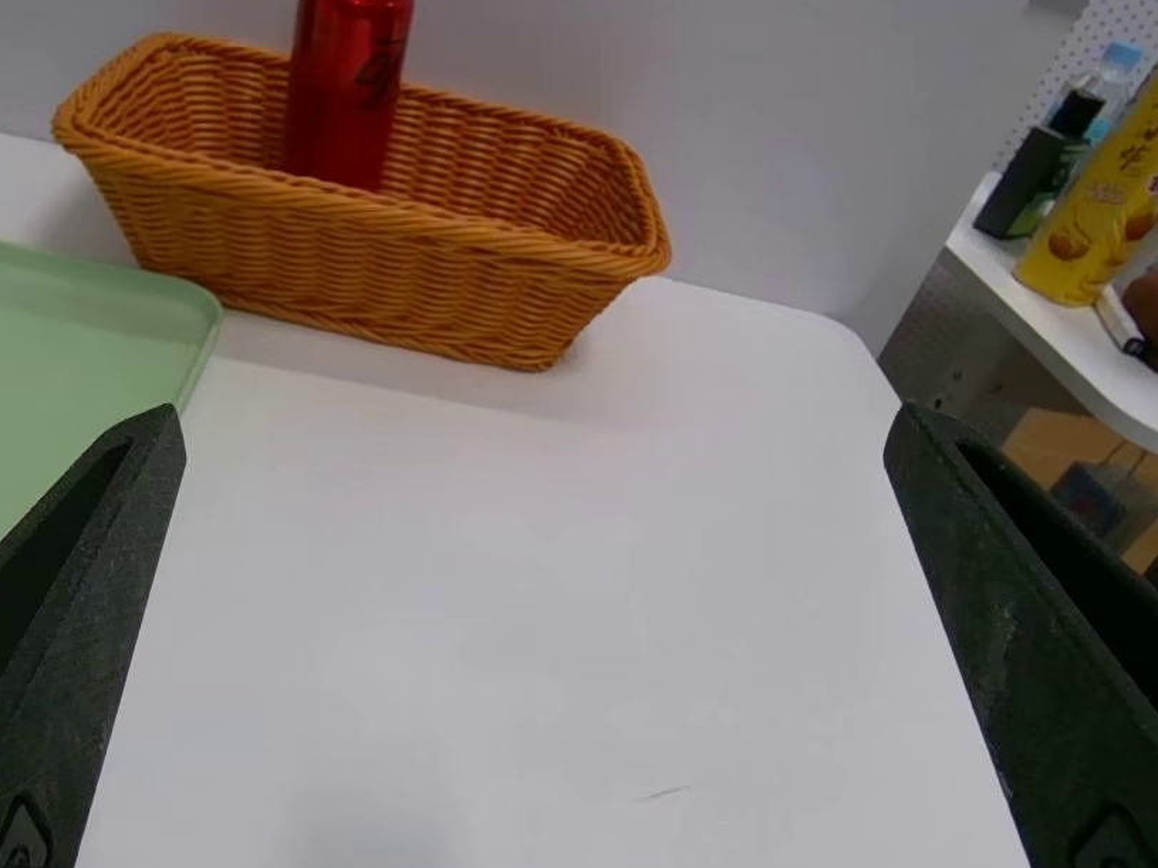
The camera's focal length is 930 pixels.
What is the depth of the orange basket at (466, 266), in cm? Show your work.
True size ≈ 26.6 cm
Edges: (55, 134), (650, 272)
Apparent size = √((650 − 55)² + (272 − 134)²) = 611 px
Depth = focal length × true size / apparent size = 930 × 26.6 / 611 = 40.5 cm
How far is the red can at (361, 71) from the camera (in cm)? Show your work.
True size ≈ 5.3 cm
Edges: (292, 60), (400, 78)
Apparent size = √((400 − 292)² + (78 − 60)²) = 109 px
Depth = focal length × true size / apparent size = 930 × 5.3 / 109 = 45.2 cm
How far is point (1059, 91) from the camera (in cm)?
90.6
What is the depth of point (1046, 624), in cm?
8.4
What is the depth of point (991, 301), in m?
0.75
